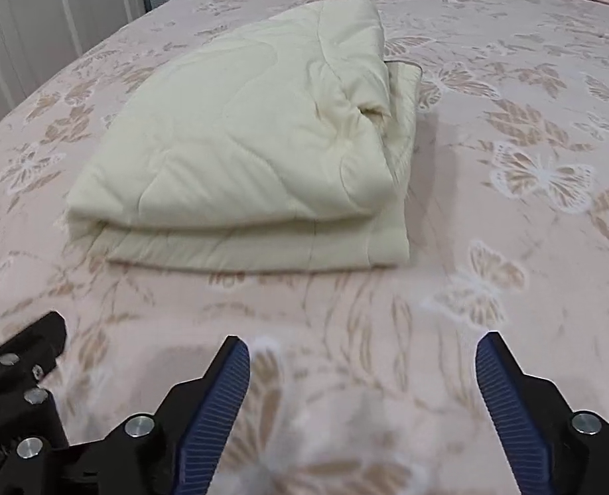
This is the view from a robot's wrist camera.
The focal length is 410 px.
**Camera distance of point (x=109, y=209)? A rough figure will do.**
Depth: 268 mm.

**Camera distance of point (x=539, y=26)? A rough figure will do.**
Depth: 668 mm.

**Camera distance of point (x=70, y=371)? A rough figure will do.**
Depth: 250 mm.

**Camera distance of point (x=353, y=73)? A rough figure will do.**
Depth: 264 mm.

